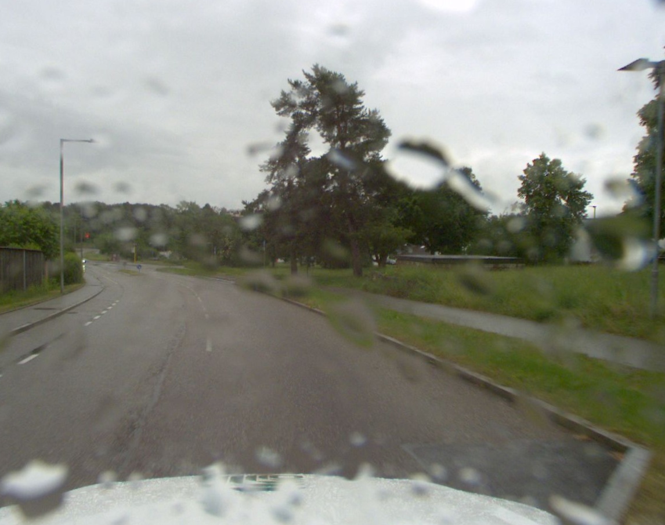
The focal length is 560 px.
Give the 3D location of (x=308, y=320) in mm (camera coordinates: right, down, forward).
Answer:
(-744, 1508, 14743)

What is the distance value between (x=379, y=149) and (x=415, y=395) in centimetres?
3798

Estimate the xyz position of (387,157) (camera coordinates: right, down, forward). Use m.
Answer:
(3.60, -7.44, 41.61)

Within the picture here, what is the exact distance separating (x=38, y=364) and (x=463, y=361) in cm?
665

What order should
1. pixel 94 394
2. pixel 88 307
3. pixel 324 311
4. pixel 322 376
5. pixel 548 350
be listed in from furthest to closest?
1. pixel 88 307
2. pixel 324 311
3. pixel 548 350
4. pixel 322 376
5. pixel 94 394

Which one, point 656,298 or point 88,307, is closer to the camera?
point 656,298

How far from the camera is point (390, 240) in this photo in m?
35.8

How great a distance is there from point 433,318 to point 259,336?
15.7 feet

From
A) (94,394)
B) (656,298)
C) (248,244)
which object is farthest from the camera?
(248,244)

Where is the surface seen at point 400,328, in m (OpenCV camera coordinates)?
(1.24, 1.30, 11.48)

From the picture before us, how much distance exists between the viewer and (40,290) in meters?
26.4

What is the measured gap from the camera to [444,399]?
6453mm

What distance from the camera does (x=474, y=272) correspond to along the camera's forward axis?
953 inches

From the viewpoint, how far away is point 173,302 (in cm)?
2252

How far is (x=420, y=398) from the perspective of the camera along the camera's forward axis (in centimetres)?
657

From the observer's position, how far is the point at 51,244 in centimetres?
3312

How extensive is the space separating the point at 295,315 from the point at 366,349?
20.7ft

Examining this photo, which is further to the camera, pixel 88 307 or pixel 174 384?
pixel 88 307

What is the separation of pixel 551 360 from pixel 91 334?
9488 mm

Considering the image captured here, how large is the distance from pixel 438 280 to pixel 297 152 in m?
31.6

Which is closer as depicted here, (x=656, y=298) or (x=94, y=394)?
(x=94, y=394)

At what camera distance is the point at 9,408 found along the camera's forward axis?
5924 mm

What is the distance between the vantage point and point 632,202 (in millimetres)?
36259
